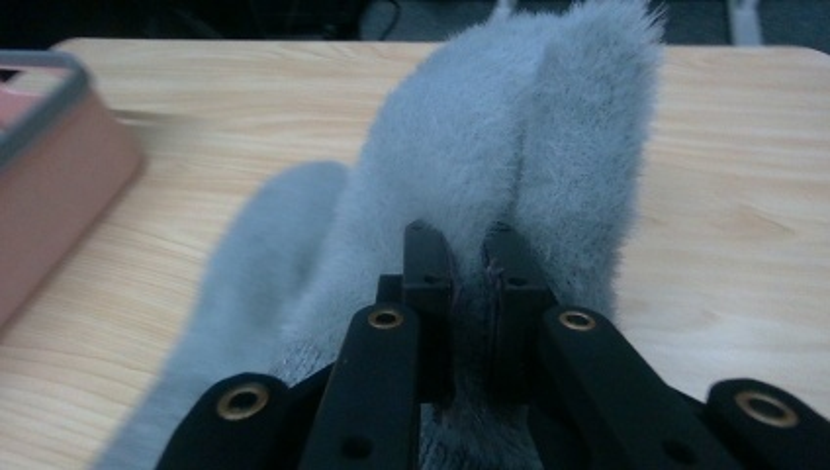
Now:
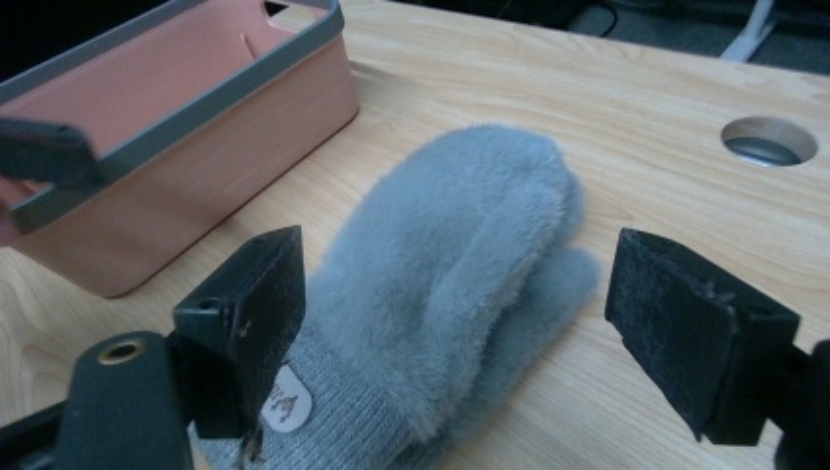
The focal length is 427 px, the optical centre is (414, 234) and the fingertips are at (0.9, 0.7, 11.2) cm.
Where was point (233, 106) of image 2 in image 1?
out of view
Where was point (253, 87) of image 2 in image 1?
[3, 167]
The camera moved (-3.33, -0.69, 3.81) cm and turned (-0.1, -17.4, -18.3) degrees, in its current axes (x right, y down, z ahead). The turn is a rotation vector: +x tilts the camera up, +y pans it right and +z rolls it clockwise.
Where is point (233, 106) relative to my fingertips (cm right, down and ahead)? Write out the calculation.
Match in image 1: out of view, so can't triangulate
Estimated depth ≈ 26.9 cm
Right of the camera = (x - centre x) * depth / focal length = (233 - 414) * 26.9 / 427 = -11.4 cm
Down from the camera = (y - centre y) * depth / focal length = (106 - 234) * 26.9 / 427 = -8.1 cm
From the fingertips = (right, down, depth) - fingertips = (-11.4, -8.1, 26.9) - (0.9, 0.7, 11.2) = (-12.3, -8.8, 15.7) cm
Between the fingers? no
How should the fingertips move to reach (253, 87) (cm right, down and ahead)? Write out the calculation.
Match in image 1: (3, 167)
Lens distortion: small, but there's too little parallax to triangulate reliably
Estimated depth ≈ 27.3 cm
Right of the camera = (x - centre x) * depth / focal length = (253 - 414) * 27.3 / 427 = -10.3 cm
Down from the camera = (y - centre y) * depth / focal length = (87 - 234) * 27.3 / 427 = -9.4 cm
From the fingertips = (right, down, depth) - fingertips = (-10.3, -9.4, 27.3) - (0.9, 0.7, 11.2) = (-11.2, -10.1, 16.1) cm
Between the fingers? no
